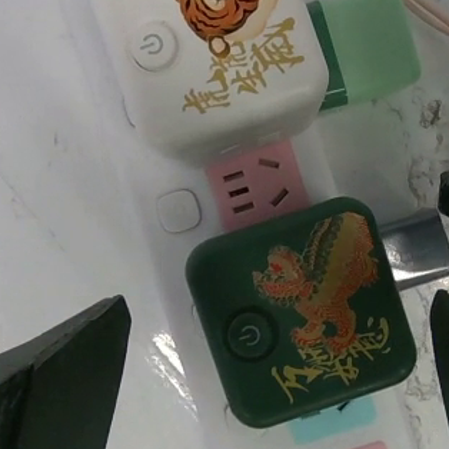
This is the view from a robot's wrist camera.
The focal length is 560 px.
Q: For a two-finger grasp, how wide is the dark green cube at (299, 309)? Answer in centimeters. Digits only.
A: 5.4
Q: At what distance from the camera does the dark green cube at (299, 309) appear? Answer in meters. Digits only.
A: 0.156
